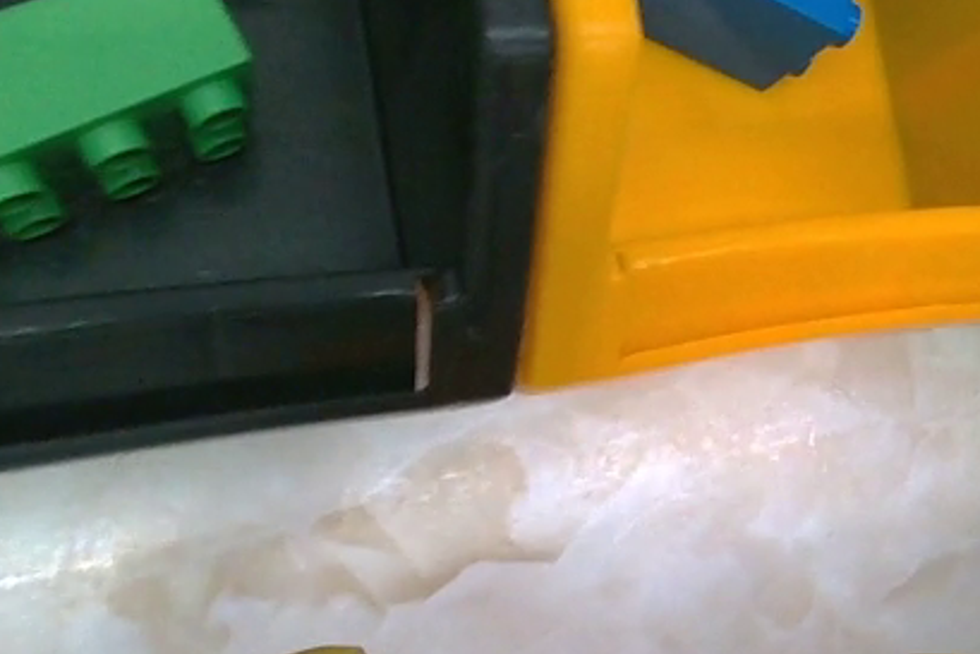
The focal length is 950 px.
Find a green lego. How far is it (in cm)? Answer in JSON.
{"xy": [29, 106], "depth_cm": 13.3}
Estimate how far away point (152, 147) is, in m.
0.154
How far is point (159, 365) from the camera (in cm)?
13.1
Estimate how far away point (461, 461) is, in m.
0.183
